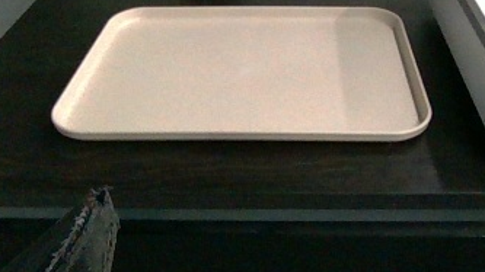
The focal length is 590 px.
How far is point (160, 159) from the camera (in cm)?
43.4
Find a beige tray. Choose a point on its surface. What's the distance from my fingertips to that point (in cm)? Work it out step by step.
Where the fingertips would meet: pixel (349, 199), depth ≈ 10.0 cm
Beige tray: pixel (290, 74), depth ≈ 53.2 cm
Ahead = object depth - fingertip depth = 53.2 - 10.0 = 43.2 cm
Right of the fingertips ≈ -1.6 cm
Down from the fingertips ≈ -1.6 cm
Straight-line distance = √(ahead² + right² + down²) = √(43.2² + (-1.6)² + (-1.6)²) = 43.3 cm
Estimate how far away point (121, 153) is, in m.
0.441
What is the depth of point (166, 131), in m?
0.447
